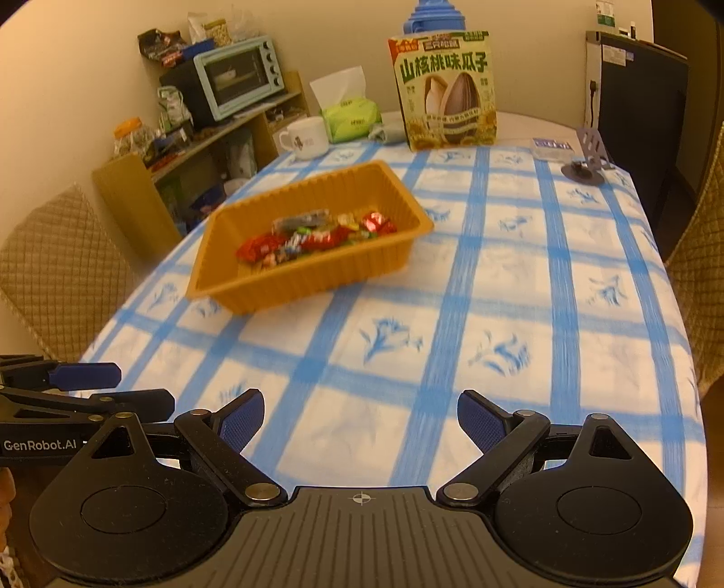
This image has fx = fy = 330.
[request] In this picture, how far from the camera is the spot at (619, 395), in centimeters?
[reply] 23.1
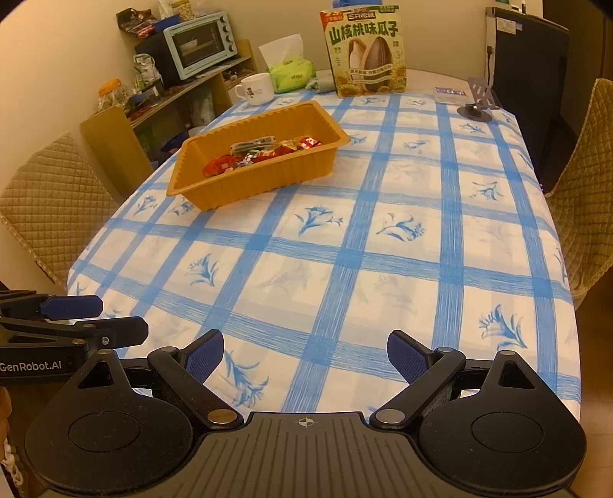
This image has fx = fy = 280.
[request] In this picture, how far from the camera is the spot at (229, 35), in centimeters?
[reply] 113.1
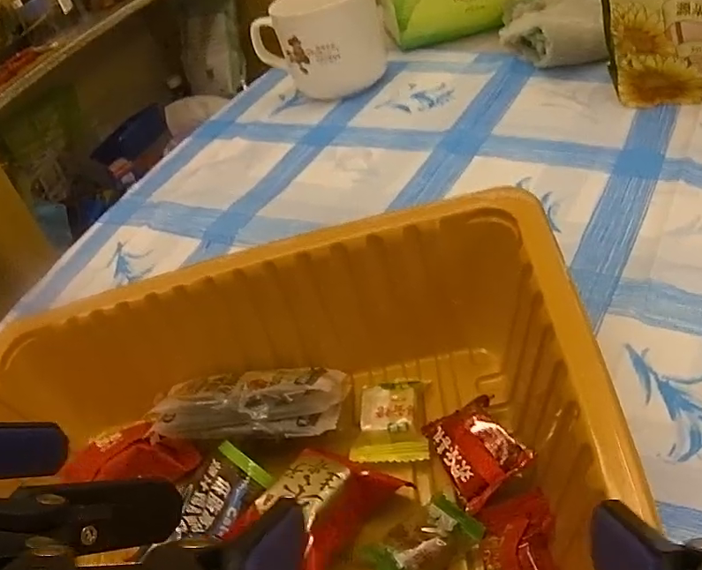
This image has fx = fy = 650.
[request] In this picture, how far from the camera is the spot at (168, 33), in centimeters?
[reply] 130.2
